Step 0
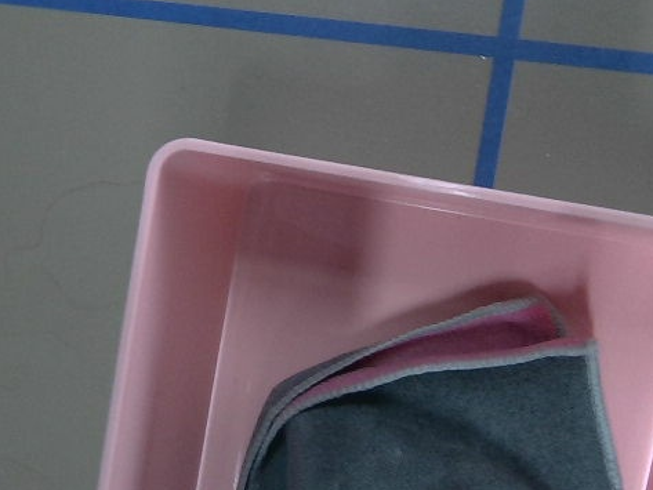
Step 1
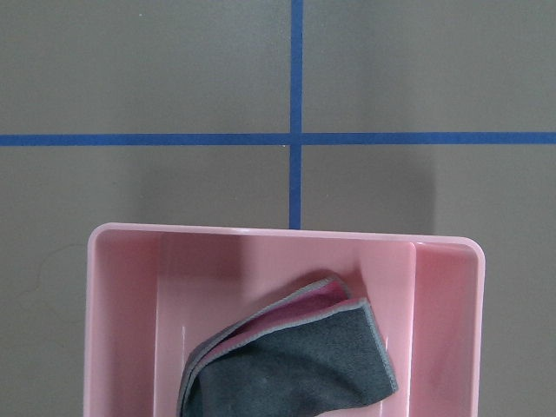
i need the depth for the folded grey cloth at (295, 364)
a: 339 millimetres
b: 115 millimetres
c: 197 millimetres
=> a
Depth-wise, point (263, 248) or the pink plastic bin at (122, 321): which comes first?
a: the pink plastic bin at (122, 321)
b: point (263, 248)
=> a
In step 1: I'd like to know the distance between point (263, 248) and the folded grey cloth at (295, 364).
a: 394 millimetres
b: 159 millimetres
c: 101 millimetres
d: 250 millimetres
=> c
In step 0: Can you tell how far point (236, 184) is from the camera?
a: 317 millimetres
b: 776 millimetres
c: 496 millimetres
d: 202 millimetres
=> a
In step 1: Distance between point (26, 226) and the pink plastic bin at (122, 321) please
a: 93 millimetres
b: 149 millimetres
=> b
